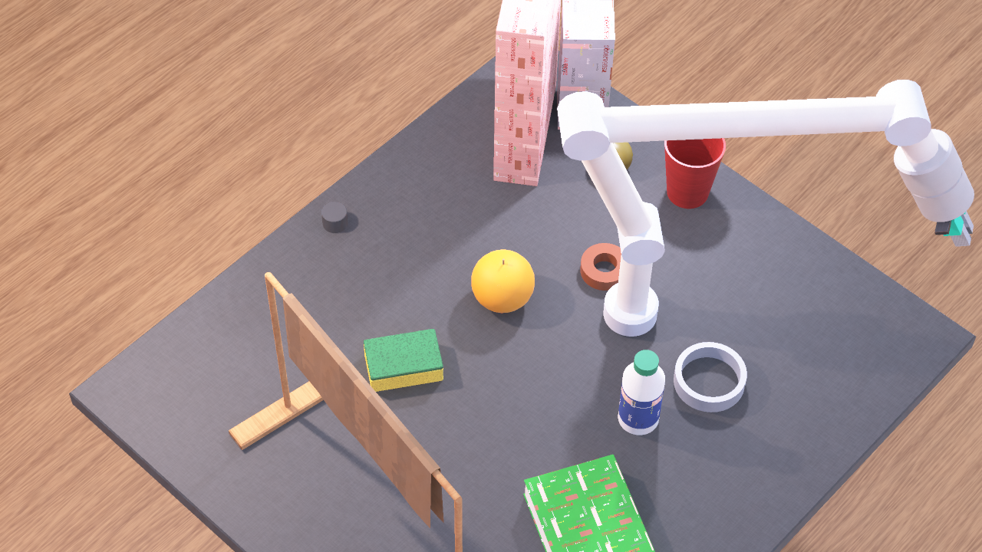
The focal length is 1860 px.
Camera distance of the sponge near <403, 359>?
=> 2.38 m
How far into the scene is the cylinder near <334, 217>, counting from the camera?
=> 2.52 m
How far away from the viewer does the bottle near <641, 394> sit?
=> 2.28 m
